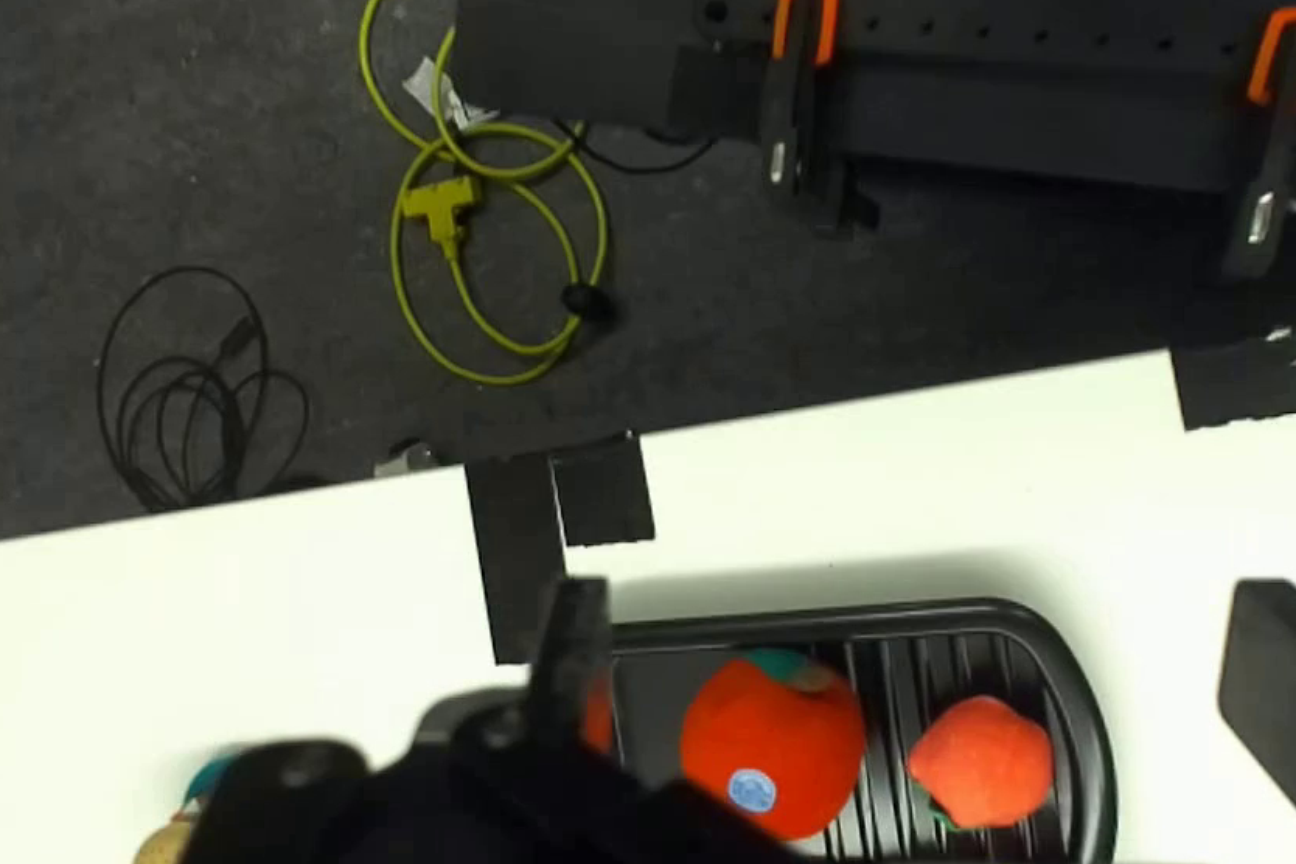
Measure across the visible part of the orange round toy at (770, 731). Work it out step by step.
Actual size: about 7.6 cm
Edges: (702, 686), (852, 786)
Size in the image = sqrt((852 - 702)^2 + (786 - 686)^2) = 180 px
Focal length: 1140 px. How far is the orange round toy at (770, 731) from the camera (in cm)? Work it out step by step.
Distance from the camera = focal length * actual size / size in the image = 1140 * 7.6 / 180 = 48.1 cm
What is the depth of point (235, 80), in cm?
165.6
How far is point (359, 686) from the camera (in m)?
0.639
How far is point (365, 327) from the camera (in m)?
1.623
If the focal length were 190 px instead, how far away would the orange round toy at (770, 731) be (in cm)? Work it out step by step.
Distance from the camera = focal length * actual size / size in the image = 190 * 7.6 / 180 = 8.0 cm
